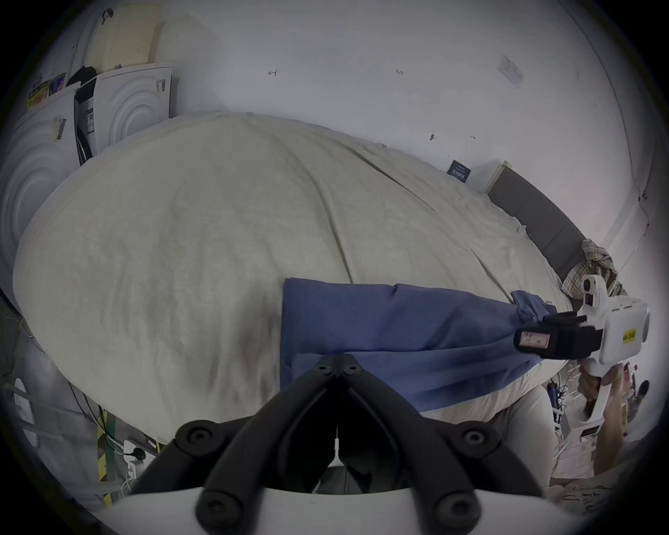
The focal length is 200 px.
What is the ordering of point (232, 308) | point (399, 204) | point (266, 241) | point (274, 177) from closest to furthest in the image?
point (232, 308), point (266, 241), point (274, 177), point (399, 204)

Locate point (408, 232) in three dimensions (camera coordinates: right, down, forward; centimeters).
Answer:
(13.4, -6.6, 34.6)

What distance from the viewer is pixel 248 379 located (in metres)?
0.14

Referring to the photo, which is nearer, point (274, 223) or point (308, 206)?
point (274, 223)

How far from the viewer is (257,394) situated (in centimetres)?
13.3

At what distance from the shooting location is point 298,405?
0.201ft

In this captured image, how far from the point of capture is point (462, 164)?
1.05m

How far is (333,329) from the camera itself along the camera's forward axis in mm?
169

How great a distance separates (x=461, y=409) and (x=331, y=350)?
0.19 meters

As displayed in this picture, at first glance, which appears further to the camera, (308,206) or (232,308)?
(308,206)

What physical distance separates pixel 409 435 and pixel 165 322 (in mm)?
200

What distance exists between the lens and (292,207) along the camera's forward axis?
28.7cm

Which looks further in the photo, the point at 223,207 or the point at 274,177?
the point at 274,177

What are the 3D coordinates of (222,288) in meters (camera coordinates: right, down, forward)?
(-0.111, 0.020, 0.177)

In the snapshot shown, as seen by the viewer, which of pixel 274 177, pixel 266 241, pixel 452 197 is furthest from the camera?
pixel 452 197

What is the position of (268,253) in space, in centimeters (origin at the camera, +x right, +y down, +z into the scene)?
(-7.7, -1.7, 22.0)

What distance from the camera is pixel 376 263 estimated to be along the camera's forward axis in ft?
0.87

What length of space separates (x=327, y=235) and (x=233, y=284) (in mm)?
138

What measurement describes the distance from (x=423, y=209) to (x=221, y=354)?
1.575 ft

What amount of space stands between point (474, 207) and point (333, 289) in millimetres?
818

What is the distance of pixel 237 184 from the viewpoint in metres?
0.29

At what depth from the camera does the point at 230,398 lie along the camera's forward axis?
12.3 cm

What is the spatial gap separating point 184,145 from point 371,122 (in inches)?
37.53
